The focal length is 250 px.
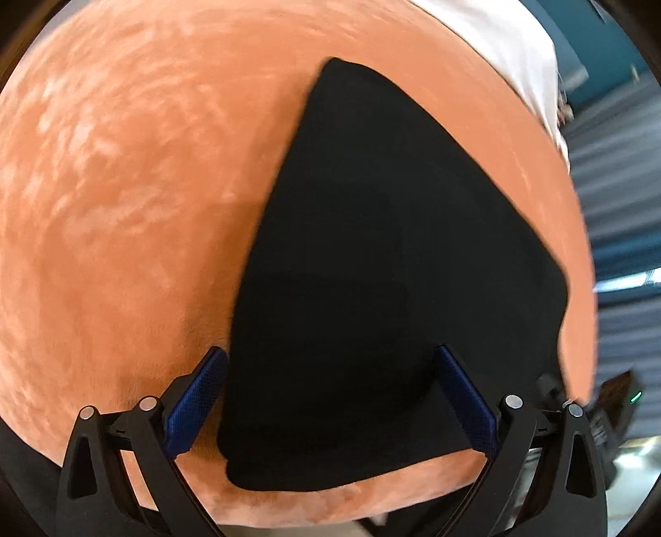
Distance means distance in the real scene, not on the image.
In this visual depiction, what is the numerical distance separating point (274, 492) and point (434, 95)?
427mm

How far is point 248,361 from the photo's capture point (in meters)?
0.11

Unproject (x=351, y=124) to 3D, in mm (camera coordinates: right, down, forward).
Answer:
(13, -104, 151)

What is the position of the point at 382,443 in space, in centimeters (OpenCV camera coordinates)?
(2.7, 8.8, 11.6)

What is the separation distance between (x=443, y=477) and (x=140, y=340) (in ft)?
0.78

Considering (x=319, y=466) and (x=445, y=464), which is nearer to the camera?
(x=319, y=466)

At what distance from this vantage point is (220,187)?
0.410 ft

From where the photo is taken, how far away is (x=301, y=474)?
0.10m

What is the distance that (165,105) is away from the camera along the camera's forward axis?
11.5cm

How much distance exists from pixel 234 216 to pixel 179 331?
2.56 inches

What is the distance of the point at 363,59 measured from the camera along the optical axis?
0.21 meters

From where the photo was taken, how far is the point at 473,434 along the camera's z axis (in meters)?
0.07

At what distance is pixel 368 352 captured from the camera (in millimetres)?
125

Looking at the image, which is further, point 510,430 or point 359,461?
point 359,461

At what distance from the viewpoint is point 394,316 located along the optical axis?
13.2cm

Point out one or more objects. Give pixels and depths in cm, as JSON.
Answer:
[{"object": "orange bed", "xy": [124, 207], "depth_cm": 9.8}]

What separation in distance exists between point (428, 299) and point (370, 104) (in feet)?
0.48

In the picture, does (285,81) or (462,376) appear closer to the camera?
(462,376)
